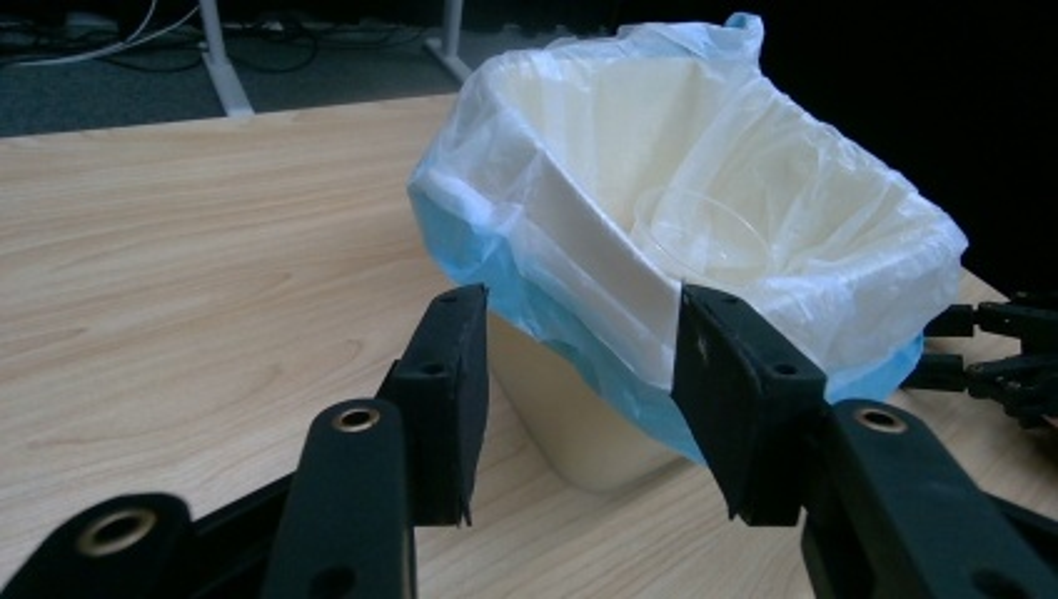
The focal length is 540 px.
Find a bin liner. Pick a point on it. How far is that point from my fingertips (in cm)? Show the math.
Where the fingertips would meet: pixel (575, 335), depth ≈ 11.4 cm
Bin liner: pixel (627, 173), depth ≈ 32.4 cm
Forward = object depth − fingertip depth = 32.4 − 11.4 = 21.0 cm
Right of the fingertips ≈ 4.9 cm
Down from the fingertips ≈ -8.3 cm
Straight-line distance = √(forward² + right² + down²) = √(21.0² + 4.9² + (-8.3)²) = 23.1 cm
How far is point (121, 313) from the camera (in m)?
0.275
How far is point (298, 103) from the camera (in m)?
1.608
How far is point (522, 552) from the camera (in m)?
0.240
